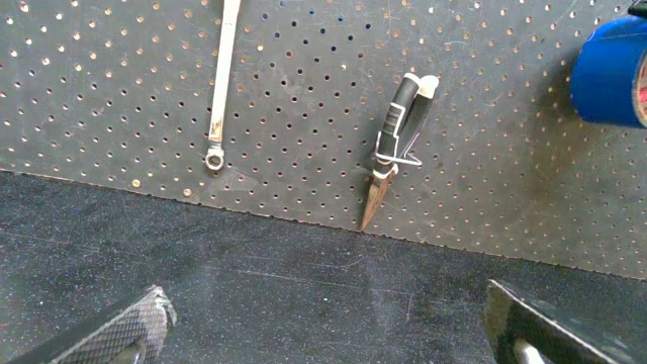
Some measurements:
How deep is the blue tape roll located at (605, 75) relative to the fingertips, in the gripper's pointing direction? A rough figure will do. Reply in plain English.
Approx. 24 centimetres.
For the hand to aim right at the blue tape roll located at (605, 75), up or down according to its camera? Reply in plain English.
Go up.
Along the line the hand is pointing, how far ahead of the fingertips does the pegboard located at (524, 188) lie? A rough figure will do. Reply in plain English.
The pegboard located at (524, 188): 27 centimetres.
Which way is the pegboard located at (524, 188) from the fingertips, left or right, and how far? A rough figure will do. Reply in plain English.
Something like 22 centimetres right.
Is it a move to the right to line the TCP up with the slim silver wrench located at (214, 160)? Answer yes or no.
No
